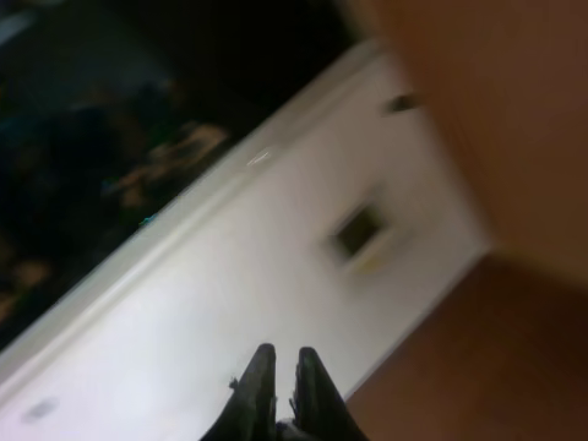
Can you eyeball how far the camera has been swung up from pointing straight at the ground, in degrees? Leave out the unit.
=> 63
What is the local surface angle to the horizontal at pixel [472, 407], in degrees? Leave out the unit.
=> 0
